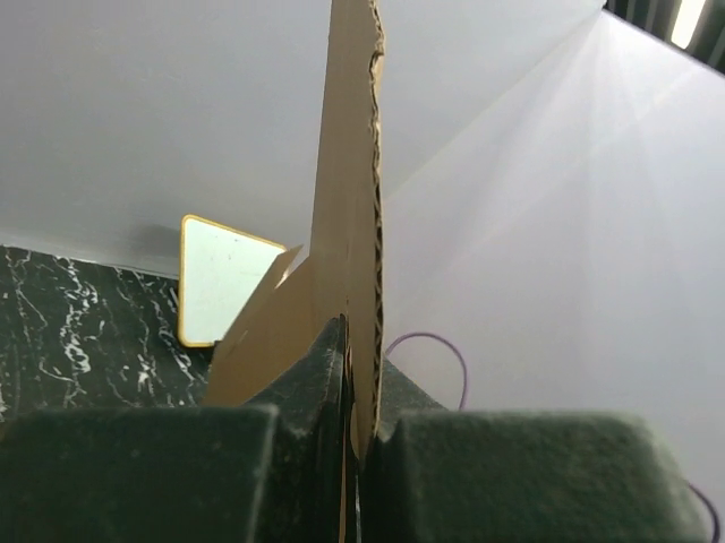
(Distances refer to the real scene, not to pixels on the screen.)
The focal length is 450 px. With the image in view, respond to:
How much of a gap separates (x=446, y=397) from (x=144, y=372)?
1.908 ft

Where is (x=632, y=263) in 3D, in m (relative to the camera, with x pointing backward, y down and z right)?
(-0.775, -0.020, 0.491)

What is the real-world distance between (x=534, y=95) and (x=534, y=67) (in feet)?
0.224

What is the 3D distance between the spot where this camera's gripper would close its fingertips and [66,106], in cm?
55.7

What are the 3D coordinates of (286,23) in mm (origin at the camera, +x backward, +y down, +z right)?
(-610, -349, -94)

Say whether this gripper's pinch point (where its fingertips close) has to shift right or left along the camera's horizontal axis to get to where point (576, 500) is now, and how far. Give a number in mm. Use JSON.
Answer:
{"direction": "right", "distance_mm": 17}

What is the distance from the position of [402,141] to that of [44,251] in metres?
0.673

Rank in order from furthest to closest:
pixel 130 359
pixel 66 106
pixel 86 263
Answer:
1. pixel 86 263
2. pixel 130 359
3. pixel 66 106

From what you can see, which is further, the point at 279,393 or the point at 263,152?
the point at 263,152

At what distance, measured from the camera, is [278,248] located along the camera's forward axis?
92.9 cm

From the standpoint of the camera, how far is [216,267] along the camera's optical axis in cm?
75.6

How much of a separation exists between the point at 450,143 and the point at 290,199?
1.303ft

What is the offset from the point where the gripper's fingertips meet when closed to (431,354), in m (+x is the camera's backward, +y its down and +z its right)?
(-0.798, 0.152, 0.166)

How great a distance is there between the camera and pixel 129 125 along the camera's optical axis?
1.935 ft

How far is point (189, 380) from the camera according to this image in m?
0.668

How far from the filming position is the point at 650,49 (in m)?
0.828

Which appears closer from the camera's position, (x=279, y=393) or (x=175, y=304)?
(x=279, y=393)

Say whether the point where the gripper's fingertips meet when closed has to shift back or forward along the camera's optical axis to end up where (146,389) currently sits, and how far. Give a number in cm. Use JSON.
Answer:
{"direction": "forward", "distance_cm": 44.5}

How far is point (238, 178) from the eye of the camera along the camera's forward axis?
2.542ft

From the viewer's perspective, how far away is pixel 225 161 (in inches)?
28.86

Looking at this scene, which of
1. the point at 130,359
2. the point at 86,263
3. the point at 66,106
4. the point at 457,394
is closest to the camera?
the point at 66,106

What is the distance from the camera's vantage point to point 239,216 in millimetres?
850

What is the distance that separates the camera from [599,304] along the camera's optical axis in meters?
0.791

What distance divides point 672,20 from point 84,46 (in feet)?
10.456

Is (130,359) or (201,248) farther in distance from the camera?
(201,248)

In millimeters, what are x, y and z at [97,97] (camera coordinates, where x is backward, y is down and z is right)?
(-541, -218, -316)
